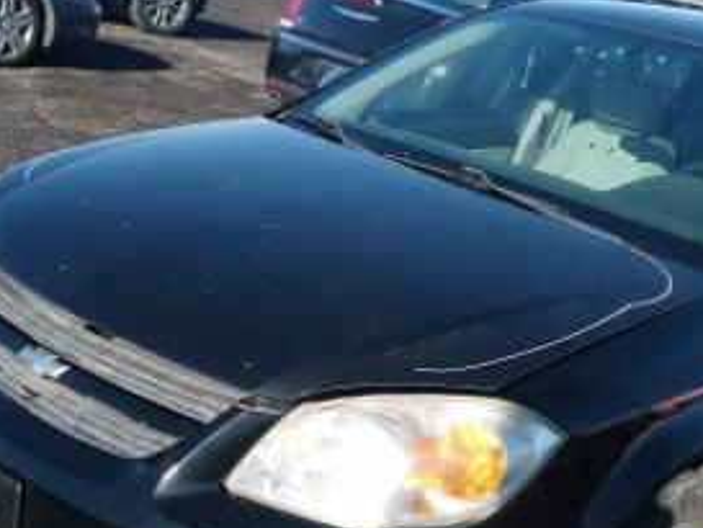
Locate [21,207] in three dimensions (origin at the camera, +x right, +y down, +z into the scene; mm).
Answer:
(-793, -134, 3026)

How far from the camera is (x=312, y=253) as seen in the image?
281 cm

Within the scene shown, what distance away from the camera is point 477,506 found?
2304 mm

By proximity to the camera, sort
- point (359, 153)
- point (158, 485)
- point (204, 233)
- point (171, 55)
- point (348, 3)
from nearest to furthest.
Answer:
point (158, 485)
point (204, 233)
point (359, 153)
point (348, 3)
point (171, 55)

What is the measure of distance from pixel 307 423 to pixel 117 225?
2.69 ft

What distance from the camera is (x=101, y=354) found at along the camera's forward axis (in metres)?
2.50

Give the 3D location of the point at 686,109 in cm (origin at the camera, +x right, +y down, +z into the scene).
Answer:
(98, -45, 362)

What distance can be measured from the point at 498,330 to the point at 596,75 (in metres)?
1.51

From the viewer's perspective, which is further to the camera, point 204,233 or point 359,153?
point 359,153

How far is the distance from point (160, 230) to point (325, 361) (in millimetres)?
652

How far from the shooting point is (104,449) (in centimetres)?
238

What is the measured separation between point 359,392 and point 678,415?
0.74 meters

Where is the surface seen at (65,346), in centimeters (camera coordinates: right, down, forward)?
(-58, 17, 255)

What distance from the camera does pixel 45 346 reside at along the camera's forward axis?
258 centimetres

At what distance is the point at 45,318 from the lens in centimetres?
262

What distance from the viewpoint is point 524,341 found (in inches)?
99.3

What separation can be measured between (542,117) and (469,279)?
3.83 ft

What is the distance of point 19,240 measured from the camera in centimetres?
286

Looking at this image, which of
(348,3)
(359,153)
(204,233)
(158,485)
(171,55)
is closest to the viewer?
(158,485)

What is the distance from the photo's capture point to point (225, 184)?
316cm

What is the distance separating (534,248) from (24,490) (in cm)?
131

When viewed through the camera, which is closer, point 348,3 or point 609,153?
point 609,153

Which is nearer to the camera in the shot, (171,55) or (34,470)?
(34,470)
